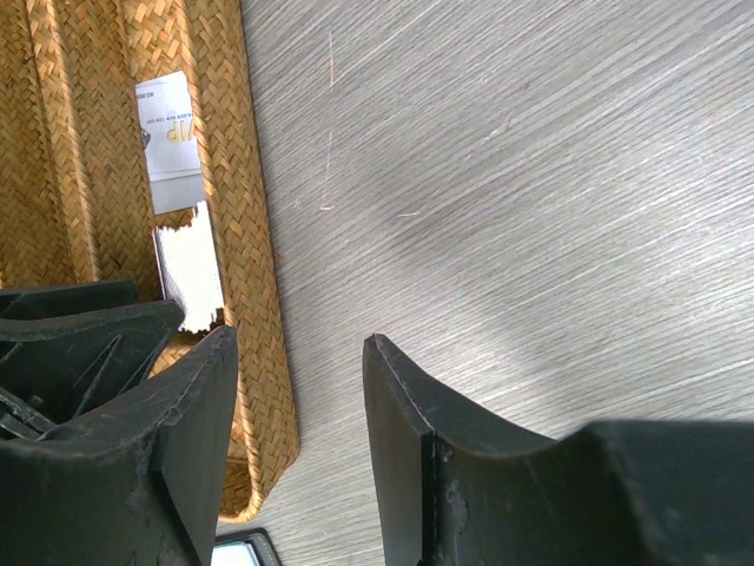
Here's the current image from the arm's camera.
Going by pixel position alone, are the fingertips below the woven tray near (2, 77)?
Yes.
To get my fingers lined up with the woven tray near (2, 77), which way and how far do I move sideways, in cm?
Left: 20cm.
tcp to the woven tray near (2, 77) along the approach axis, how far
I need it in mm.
~235mm.
